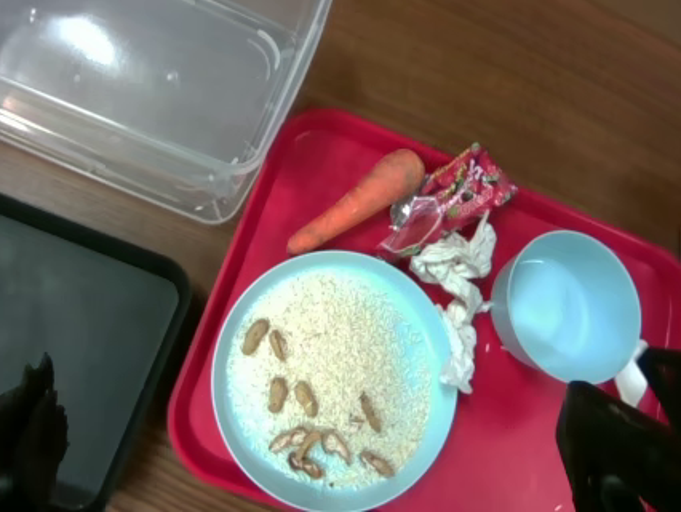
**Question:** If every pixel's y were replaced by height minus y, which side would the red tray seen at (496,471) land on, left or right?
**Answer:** Right

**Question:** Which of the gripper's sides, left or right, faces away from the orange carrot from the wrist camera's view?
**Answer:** Left

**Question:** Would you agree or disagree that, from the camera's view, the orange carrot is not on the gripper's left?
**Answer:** Agree

